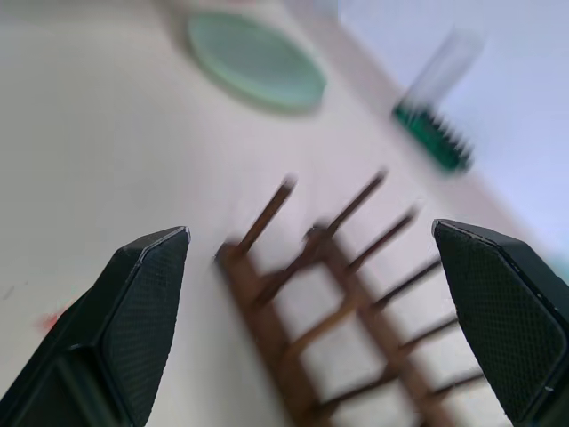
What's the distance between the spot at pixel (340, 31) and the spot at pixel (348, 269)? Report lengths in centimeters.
67.9 centimeters
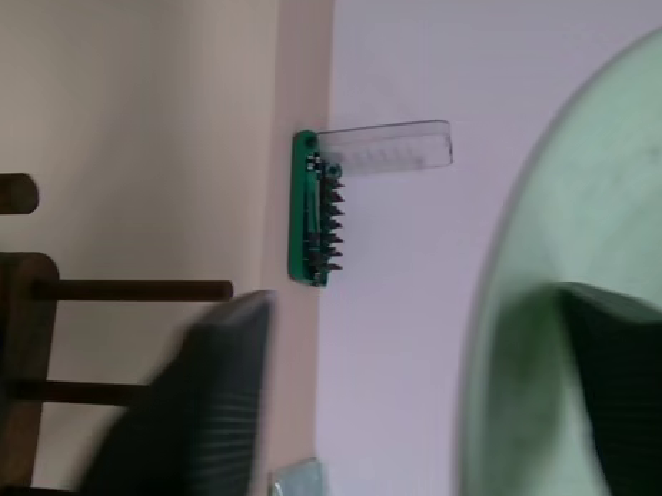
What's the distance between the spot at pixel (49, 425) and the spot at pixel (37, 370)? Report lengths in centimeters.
3.7 centimeters
